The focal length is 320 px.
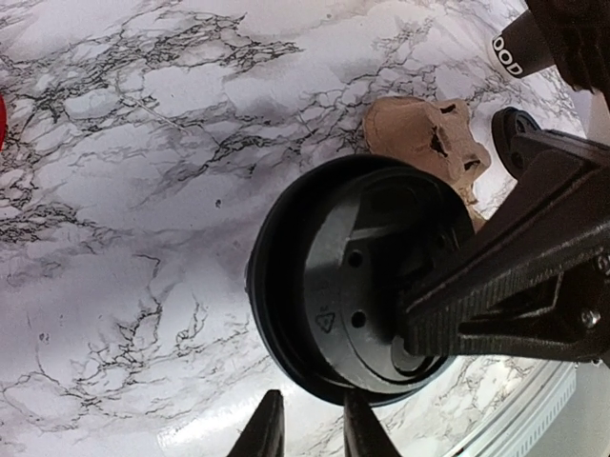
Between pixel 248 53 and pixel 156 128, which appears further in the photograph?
pixel 248 53

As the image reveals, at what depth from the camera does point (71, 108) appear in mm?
164

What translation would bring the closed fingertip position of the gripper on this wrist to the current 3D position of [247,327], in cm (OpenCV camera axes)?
(-4.1, 0.5, 9.9)

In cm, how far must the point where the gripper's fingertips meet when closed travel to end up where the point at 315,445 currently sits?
14.3

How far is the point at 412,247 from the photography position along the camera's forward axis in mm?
102

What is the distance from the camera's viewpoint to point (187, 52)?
197 millimetres

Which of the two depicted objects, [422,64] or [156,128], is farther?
[422,64]

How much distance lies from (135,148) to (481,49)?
0.409 m

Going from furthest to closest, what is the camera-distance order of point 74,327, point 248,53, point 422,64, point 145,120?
point 422,64, point 248,53, point 145,120, point 74,327

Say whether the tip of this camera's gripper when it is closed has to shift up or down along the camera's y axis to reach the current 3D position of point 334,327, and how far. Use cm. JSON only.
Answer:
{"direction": "up", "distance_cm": 2.8}

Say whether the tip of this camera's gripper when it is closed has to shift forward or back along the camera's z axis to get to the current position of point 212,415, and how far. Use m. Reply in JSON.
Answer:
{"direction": "forward", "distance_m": 0.083}

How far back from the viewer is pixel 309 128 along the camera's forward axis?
8.81 inches

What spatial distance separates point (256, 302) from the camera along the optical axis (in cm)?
9.1

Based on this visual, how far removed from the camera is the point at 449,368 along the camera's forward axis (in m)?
0.245

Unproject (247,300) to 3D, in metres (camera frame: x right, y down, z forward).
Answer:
(-0.039, 0.041, 0.195)

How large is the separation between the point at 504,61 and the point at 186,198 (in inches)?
15.64

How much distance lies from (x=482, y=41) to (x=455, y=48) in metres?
0.080

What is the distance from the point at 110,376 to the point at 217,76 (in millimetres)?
212

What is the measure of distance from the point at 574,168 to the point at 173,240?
0.647 feet

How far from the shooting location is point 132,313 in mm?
168

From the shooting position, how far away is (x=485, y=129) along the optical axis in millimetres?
302

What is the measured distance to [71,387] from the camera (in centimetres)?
14.6

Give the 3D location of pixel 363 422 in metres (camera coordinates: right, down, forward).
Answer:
(0.013, 0.047, 0.071)

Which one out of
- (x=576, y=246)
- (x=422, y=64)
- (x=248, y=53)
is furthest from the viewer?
(x=422, y=64)

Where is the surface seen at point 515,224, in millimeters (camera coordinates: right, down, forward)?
(56, -3, 77)

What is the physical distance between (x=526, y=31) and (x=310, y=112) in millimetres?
295
